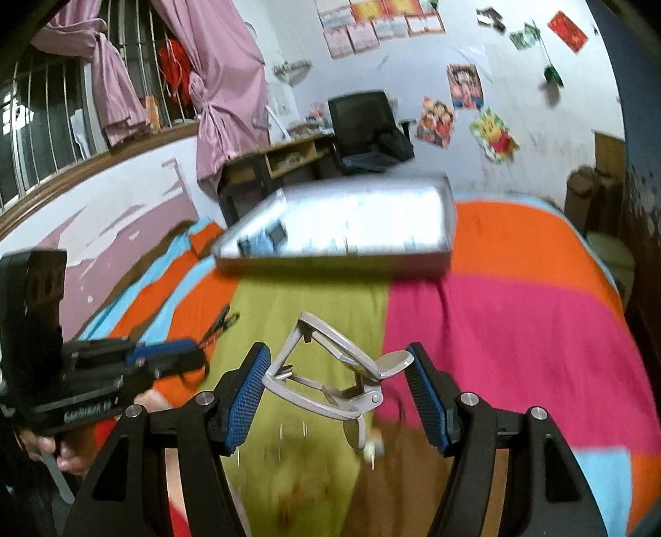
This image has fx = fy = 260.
Tell me the distance from the viewpoint to the surface at [504, 136].
A: 25.3 in B: 38.1 in C: 57.6 in
C
camera to the surface at [428, 296] distance pls
A: 10.0 in B: 4.8 in C: 20.5 in D: 42.1 in
A
Camera distance of the surface at [175, 159]?
A: 40.6 in B: 235.6 in C: 72.9 in D: 131.1 in
A
Can you tell if the surface at [397, 106] is closer to the camera than the surface at [252, 382]?
A: Yes B: No
B
Give the 3D distance separating the surface at [428, 296] and the surface at [504, 136].
A: 52.8 in B: 119.9 in C: 79.6 in
C
Estimate the distance that separates the surface at [175, 159] and the surface at [252, 382].
A: 84.3 in B: 52.6 in C: 32.9 in
B
How much distance separates the camera from the surface at [409, 325]?
A: 3.9 in B: 6.1 in C: 9.6 in
C
What is the distance between the camera and the surface at [503, 298]?
A: 17.2 in B: 34.1 in C: 8.7 in D: 4.4 in
C
